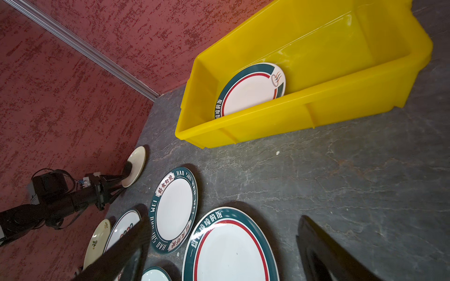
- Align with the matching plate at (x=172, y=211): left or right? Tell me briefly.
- Should be left.
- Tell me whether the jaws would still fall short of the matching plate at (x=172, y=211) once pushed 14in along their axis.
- No.
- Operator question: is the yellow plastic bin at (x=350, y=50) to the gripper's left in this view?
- No.
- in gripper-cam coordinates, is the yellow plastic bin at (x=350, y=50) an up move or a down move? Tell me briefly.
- Should be up.
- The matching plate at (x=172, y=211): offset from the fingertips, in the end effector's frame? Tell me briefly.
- Move the gripper 4.9in left, 9.4in down and 8.3in forward.
